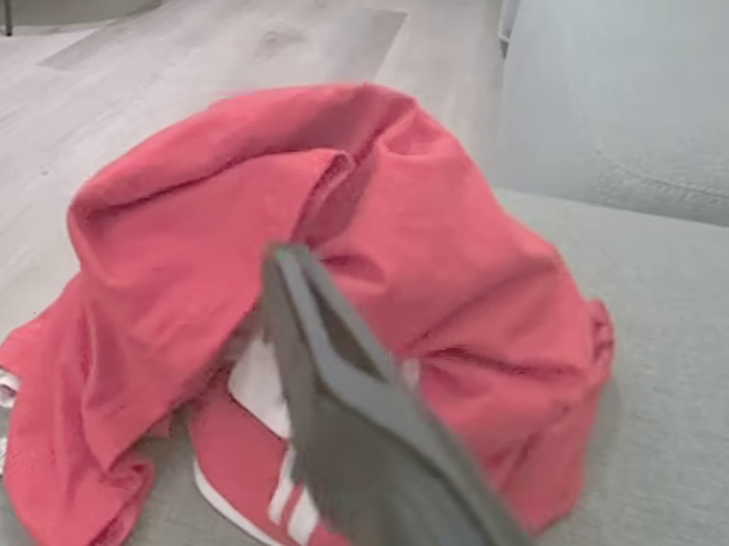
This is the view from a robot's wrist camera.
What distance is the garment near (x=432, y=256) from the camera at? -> Approximately 10.9 inches.
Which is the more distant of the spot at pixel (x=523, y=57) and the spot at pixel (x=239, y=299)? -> The spot at pixel (x=523, y=57) sits farther back.
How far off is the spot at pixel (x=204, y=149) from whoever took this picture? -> Approximately 11.2 inches.
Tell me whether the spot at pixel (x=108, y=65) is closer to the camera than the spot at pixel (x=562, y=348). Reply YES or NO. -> NO
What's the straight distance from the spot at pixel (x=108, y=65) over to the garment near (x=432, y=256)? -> They're about 68.7 inches apart.
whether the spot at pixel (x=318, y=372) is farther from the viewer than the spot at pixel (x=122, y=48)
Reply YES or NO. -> NO
